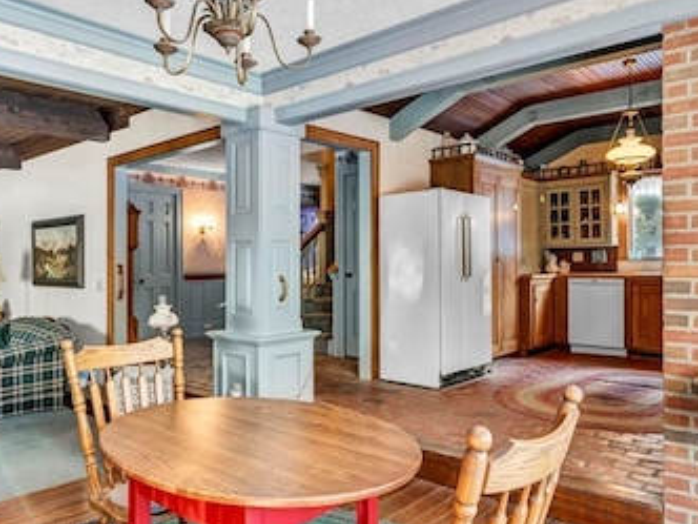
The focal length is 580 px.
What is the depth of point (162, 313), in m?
4.301
